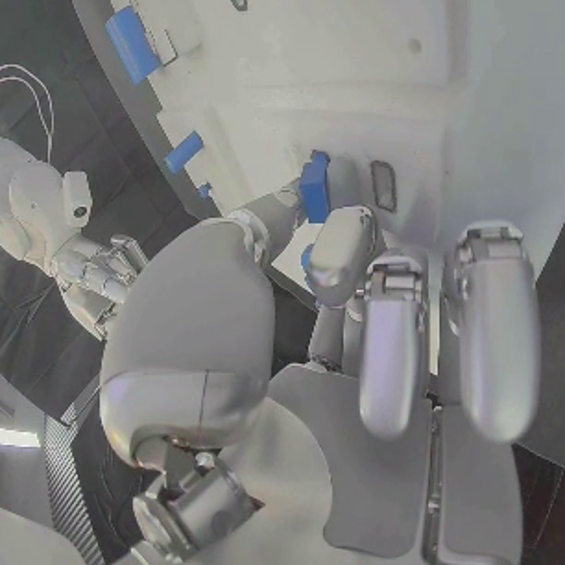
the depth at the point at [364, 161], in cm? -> approximately 10.3 centimetres
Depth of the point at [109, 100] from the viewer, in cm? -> approximately 79.3 centimetres
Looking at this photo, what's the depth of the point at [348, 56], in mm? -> approximately 72 millimetres
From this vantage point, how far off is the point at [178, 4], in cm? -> approximately 11.1 centimetres
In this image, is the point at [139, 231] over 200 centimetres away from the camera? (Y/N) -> N
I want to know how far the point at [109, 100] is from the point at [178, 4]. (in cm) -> approximately 105.7 centimetres
